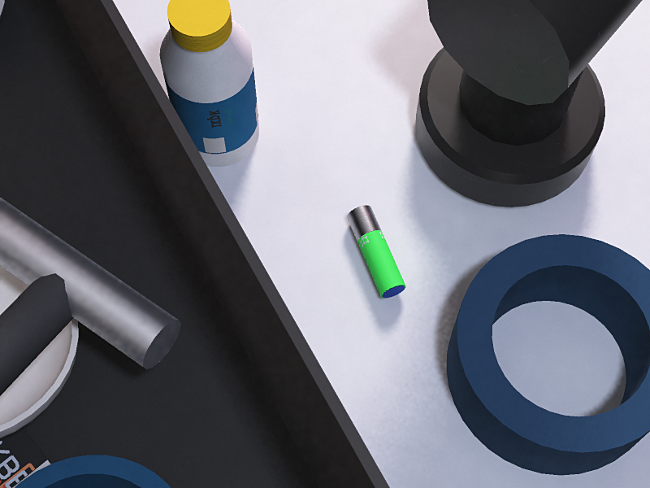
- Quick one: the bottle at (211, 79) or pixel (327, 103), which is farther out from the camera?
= pixel (327, 103)
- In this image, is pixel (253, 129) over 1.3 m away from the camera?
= no
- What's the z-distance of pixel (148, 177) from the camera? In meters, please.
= 0.603
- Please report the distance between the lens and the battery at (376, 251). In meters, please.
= 0.573
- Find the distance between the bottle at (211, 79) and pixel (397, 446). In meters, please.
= 0.204
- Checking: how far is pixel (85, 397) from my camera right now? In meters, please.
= 0.551
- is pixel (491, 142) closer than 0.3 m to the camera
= no
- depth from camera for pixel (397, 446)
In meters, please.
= 0.545
